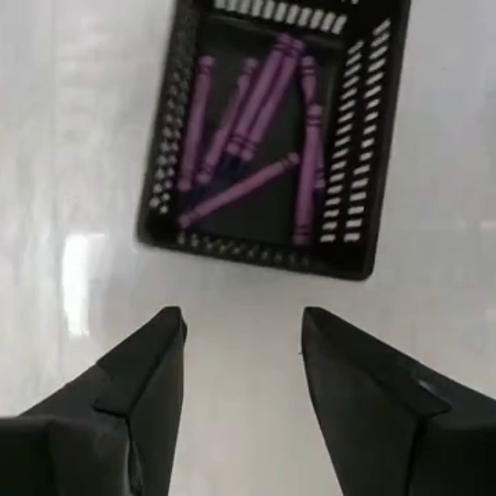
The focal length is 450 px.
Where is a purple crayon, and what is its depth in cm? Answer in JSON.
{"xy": [243, 188], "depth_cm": 24.9}
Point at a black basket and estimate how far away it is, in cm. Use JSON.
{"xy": [353, 29], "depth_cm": 25.0}
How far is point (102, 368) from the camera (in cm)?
7.4
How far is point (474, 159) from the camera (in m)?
0.274
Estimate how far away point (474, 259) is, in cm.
27.2
